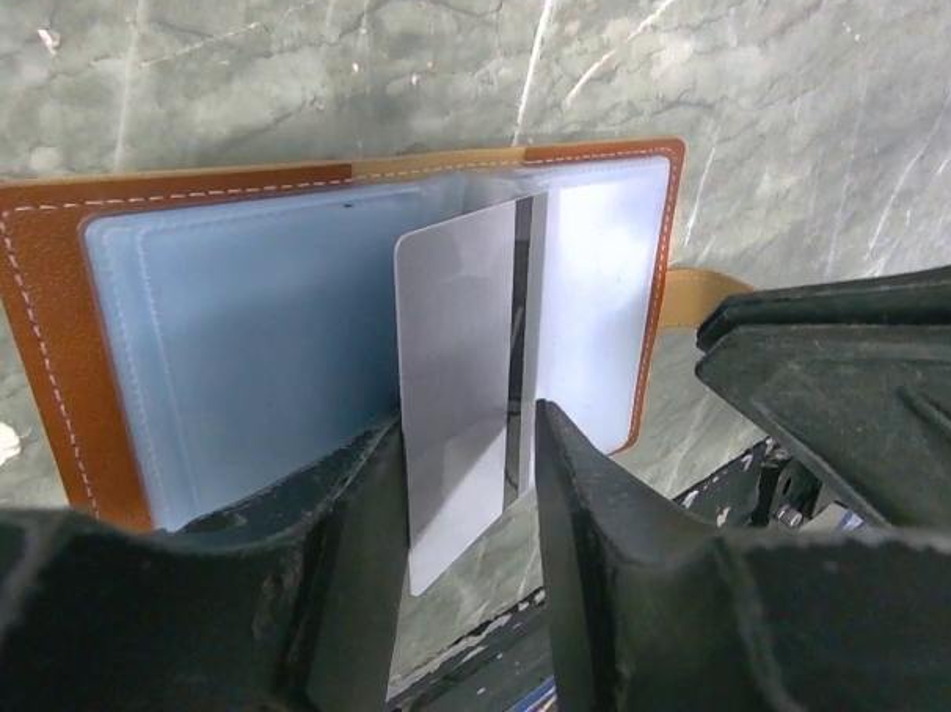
Input: sideways move needed to align with the brown leather wallet?
Output: left by 74 millimetres
